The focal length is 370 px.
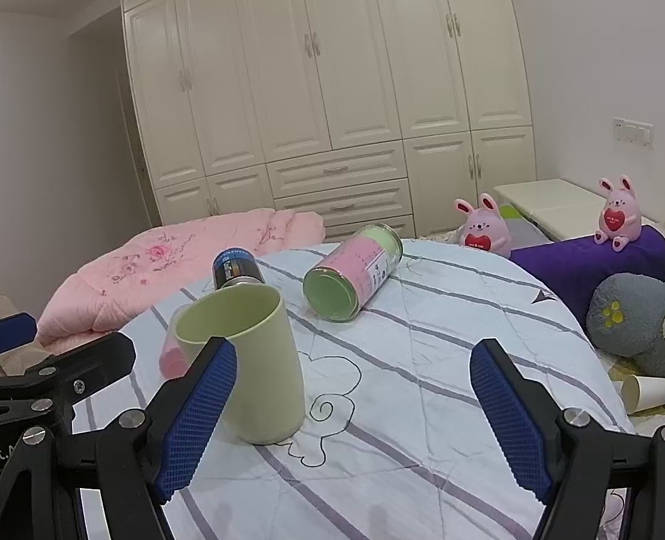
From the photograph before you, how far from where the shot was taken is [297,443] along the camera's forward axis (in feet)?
0.82

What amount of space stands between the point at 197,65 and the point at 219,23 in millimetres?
288

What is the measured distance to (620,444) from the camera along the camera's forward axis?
0.198ft

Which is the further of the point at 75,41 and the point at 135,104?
the point at 75,41

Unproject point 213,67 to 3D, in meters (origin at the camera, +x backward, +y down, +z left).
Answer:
(-1.895, -1.182, 0.726)

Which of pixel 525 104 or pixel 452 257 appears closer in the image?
pixel 452 257

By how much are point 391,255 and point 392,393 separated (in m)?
0.20

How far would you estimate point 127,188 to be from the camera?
331.5cm

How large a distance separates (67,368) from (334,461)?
0.591ft

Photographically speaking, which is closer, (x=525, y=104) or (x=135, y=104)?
(x=525, y=104)

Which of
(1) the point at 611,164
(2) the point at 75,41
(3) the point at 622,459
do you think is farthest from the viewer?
(2) the point at 75,41

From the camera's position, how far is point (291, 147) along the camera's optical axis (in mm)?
2056

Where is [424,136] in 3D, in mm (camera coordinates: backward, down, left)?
(-1968, -752, -518)

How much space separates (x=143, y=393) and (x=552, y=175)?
6.847ft

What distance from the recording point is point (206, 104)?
1.99 meters

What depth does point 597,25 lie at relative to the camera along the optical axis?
92.8 centimetres

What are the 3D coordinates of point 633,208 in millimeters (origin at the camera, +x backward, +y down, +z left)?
(-629, -128, -676)

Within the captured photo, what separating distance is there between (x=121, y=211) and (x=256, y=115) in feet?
6.68

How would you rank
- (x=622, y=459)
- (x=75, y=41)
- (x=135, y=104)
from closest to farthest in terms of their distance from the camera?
(x=622, y=459) < (x=135, y=104) < (x=75, y=41)

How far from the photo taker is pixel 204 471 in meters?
0.23

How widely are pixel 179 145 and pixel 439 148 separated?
5.190ft

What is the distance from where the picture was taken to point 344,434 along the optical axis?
249mm

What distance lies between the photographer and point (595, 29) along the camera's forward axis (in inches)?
37.63
